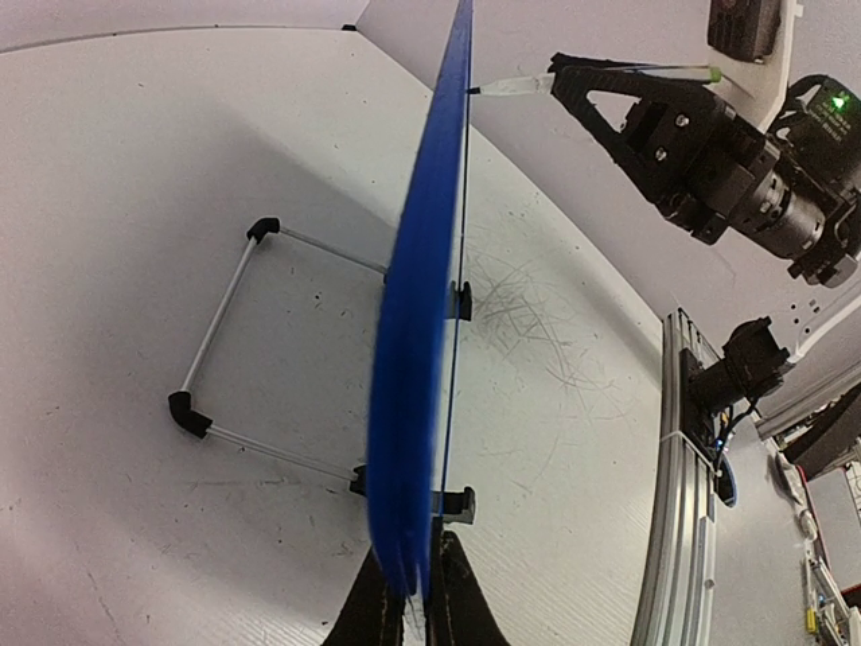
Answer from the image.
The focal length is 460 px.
<question>Where is the blue strip at (408, 357) vertically relative to where my hand is pointing, in the wrist camera image (cm)? Roughly is fine. Reply in plain English.</question>
<answer>Go 6 centimeters up.</answer>
